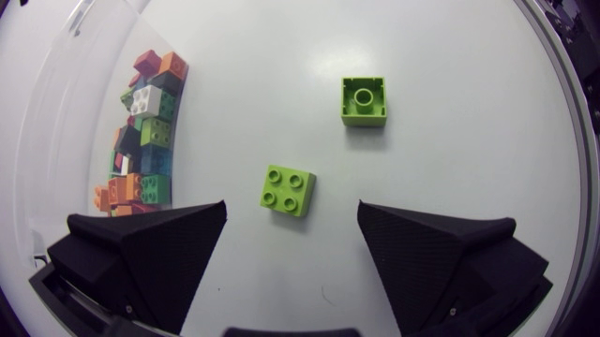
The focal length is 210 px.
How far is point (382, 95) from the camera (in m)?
0.137
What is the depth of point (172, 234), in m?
0.064
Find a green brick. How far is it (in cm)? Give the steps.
Pixel: (286, 195)
Edges: (282, 211), (292, 170)
Size in the image = sqrt((292 - 282)**2 + (211 - 170)**2) = 42 px
Actual size ~ 3.0 cm
Depth = focal length * actual size / size in the image = 210 * 3.0 / 42 = 15.0 cm
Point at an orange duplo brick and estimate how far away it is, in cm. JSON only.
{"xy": [134, 177], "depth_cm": 16.4}
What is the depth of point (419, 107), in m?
0.142
